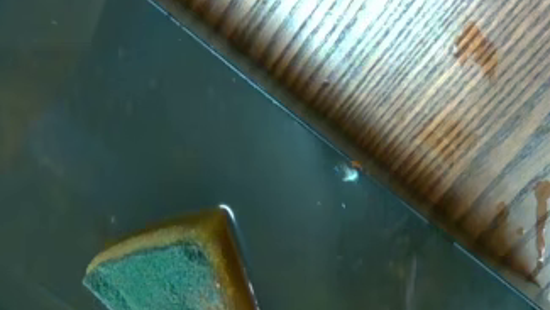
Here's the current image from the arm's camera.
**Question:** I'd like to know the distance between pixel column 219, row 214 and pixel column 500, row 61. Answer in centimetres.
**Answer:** About 11.6 centimetres, straight-line.

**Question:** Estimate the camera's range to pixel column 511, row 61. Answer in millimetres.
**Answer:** The camera is 175 millimetres from pixel column 511, row 61.

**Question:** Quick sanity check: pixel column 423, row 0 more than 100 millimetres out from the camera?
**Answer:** Yes

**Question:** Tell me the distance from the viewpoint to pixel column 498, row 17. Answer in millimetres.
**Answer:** Depth: 173 millimetres.

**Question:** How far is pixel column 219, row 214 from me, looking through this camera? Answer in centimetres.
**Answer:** Roughly 21.5 centimetres.

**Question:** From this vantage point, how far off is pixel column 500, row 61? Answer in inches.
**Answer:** I'd estimate 6.9 inches.

